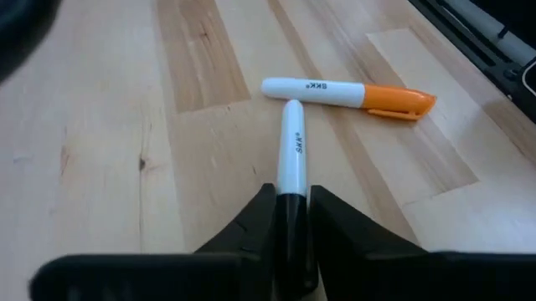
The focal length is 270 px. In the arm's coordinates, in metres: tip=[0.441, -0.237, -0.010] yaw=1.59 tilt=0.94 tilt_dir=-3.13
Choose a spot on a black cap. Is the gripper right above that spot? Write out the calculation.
Black cap: at (291, 226)
Going straight down, the gripper lands at: (294, 200)
Error right in the picture ≈ -0.003 m
Error up in the picture ≈ -0.015 m
Picture right, in the arm's axes = (cos(yaw), sin(yaw)) = (cos(1.59), sin(1.59)) = (-0.019, 1.000)
Picture up, in the arm's axes = (-sin(yaw), cos(yaw)) = (-1.000, -0.019)
Move = error right × picture right + error up × picture up = -0.003 × (-0.019, 1.000) + (-0.015) × (-1.000, -0.019) = (0.015, -0.003) m
Goal = tip + move = (0.441, -0.237) + (0.015, -0.003) = (0.456, -0.240) m
Length of the move = √(0.015² + (-0.003)²) = 0.015 m
Lined up (within 0.02 m)? 0.015 < 0.02, so yes
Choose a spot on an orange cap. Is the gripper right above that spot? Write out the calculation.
Orange cap: at (395, 99)
Going straight down, the gripper lands at: (294, 200)
Error right in the picture ≈ 0.046 m
Error up in the picture ≈ 0.043 m
Picture right, in the arm's axes = (cos(yaw), sin(yaw)) = (cos(1.59), sin(1.59)) = (-0.019, 1.000)
Picture up, in the arm's axes = (-sin(yaw), cos(yaw)) = (-1.000, -0.019)
Move = error right × picture right + error up × picture up = 0.046 × (-0.019, 1.000) + 0.043 × (-1.000, -0.019) = (-0.044, 0.045) m
Goal = tip + move = (0.441, -0.237) + (-0.044, 0.045) = (0.397, -0.192) m
Length of the move = √((-0.044)² + 0.045²) = 0.063 m
Lined up (within 0.02 m)? 0.063 ≥ 0.02, so no
